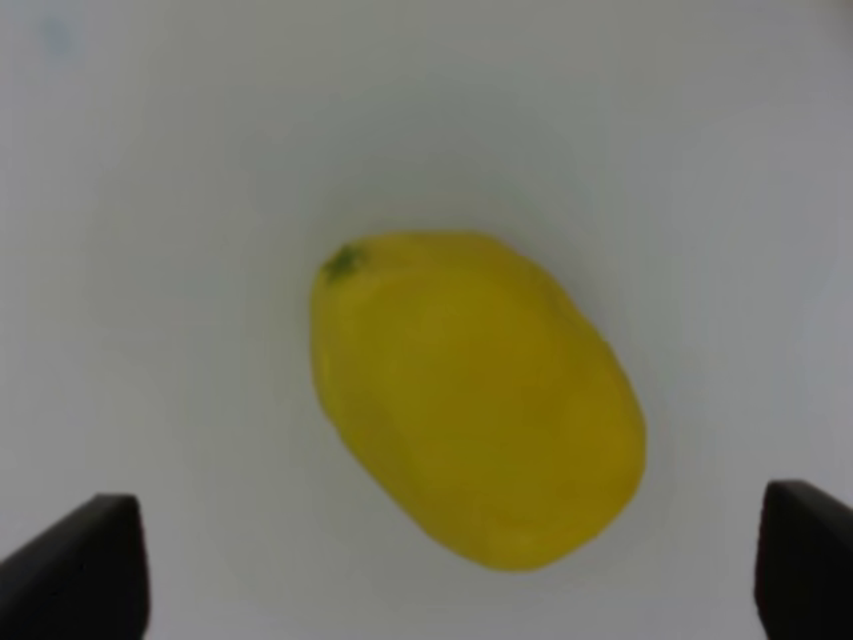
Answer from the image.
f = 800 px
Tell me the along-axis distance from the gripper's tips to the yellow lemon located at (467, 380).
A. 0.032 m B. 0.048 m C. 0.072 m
B. 0.048 m
